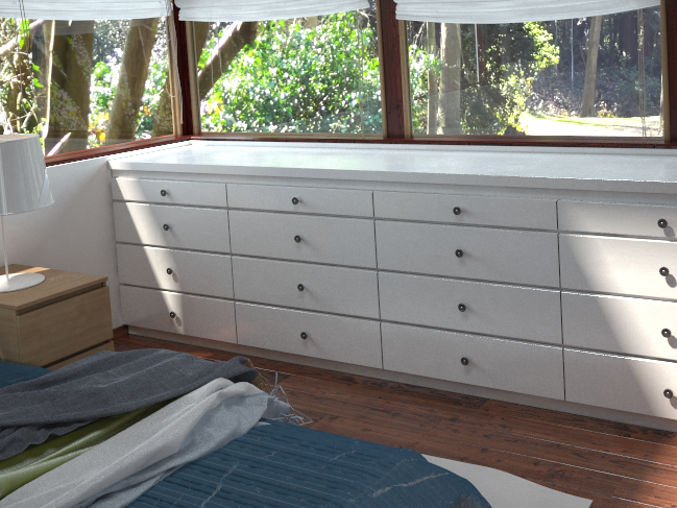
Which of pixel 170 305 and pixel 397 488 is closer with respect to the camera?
pixel 397 488

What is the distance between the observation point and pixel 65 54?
440 centimetres

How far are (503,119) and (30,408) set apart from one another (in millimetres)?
2347

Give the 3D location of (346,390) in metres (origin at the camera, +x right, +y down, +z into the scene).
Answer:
(0.04, 0.54, 3.82)

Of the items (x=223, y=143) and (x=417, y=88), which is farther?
(x=223, y=143)

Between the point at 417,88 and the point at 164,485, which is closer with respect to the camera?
the point at 164,485

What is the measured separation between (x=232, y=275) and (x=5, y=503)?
1942 millimetres

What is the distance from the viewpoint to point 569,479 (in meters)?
2.99

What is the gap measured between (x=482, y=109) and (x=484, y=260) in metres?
0.93

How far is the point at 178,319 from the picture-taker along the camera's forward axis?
4.47 m

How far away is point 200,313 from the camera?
172 inches

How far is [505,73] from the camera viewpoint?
399cm

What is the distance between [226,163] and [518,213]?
1449mm

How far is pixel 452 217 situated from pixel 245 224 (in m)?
1.04

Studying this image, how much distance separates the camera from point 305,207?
389 centimetres

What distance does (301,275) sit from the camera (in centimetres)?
398

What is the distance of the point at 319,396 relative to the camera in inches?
149

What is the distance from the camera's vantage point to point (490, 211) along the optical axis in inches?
134

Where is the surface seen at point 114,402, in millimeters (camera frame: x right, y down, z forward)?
(-640, 414, 2736)

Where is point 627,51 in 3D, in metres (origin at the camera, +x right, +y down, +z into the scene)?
(1.20, -0.83, 3.66)

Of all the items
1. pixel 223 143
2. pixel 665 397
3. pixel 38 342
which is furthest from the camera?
pixel 223 143

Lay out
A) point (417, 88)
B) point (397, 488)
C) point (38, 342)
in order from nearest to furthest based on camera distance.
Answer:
point (397, 488) → point (38, 342) → point (417, 88)

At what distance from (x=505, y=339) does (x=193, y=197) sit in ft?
5.26
